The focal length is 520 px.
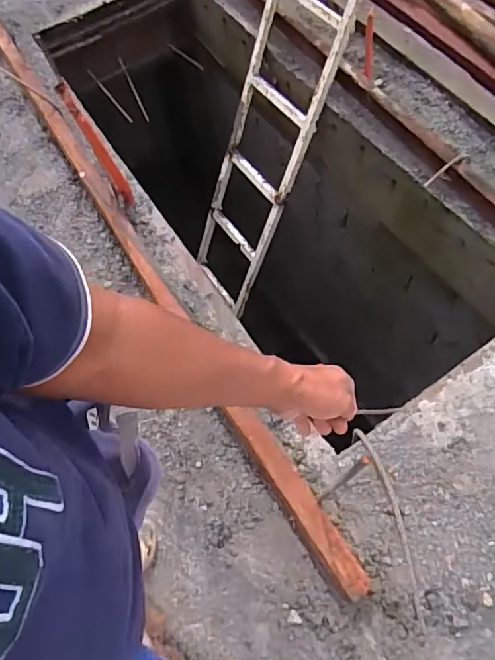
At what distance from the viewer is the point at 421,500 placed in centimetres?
119.8

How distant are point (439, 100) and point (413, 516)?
1221 mm

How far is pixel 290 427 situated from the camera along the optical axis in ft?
4.31

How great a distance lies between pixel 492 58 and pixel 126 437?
168.7cm

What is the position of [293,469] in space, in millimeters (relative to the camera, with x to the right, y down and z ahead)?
(110, 303, 1234)

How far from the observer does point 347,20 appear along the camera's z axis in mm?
1519

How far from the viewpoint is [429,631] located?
1.11m

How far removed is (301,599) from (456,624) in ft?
1.02

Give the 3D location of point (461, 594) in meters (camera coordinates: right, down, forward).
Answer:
(0.442, 0.525, 1.129)

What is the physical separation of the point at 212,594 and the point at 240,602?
6.3 cm

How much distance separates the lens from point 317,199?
7.331 ft

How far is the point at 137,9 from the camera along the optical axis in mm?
2085

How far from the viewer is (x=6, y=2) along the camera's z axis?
78.31 inches

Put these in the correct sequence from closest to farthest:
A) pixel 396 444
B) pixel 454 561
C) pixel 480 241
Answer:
1. pixel 454 561
2. pixel 396 444
3. pixel 480 241

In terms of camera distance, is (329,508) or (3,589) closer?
(3,589)

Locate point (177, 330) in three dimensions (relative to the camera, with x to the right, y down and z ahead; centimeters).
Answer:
(-5.6, -0.4, 43.4)

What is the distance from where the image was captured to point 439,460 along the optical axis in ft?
4.08

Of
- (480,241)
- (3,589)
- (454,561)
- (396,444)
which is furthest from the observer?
(480,241)

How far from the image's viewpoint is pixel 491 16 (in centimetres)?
156.2

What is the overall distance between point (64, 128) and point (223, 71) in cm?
78.3

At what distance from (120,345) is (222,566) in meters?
0.95

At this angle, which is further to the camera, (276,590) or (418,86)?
(418,86)

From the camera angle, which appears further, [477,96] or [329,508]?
[477,96]
